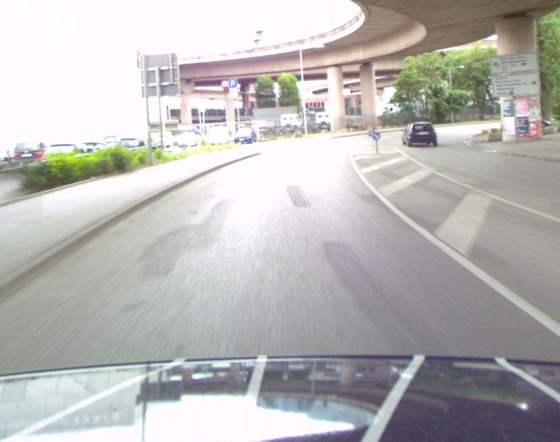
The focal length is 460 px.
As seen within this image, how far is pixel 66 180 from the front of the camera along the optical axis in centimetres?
1371

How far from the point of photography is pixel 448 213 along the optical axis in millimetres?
8436

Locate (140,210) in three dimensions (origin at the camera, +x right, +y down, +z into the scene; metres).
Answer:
(-2.67, -0.22, 8.89)

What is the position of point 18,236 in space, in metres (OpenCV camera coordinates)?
(-4.02, 0.22, 7.18)

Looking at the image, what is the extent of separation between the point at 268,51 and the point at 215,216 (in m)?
58.8

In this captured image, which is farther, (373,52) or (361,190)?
(373,52)

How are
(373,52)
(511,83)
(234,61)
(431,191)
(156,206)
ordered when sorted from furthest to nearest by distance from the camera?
1. (234,61)
2. (373,52)
3. (511,83)
4. (431,191)
5. (156,206)

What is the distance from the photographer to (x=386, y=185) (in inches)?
468

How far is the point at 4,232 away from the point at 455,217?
7.38 m

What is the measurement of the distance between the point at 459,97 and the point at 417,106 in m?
7.45

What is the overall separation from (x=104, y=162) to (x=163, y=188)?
157 inches

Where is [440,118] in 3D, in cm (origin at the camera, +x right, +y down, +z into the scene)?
(2468, -1594, 7086)

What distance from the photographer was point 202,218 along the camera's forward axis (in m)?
8.60

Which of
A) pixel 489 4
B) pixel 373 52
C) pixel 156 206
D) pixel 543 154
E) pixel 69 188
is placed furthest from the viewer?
pixel 373 52

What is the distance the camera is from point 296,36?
57043 millimetres

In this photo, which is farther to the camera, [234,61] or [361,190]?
[234,61]

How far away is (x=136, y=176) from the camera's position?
15.0 metres

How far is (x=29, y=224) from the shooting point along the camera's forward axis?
799 centimetres

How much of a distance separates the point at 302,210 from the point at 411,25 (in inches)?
1346

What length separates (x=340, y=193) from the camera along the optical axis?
10.9 metres

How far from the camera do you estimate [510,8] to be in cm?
2354

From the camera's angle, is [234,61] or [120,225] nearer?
[120,225]

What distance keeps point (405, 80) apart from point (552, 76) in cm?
2312
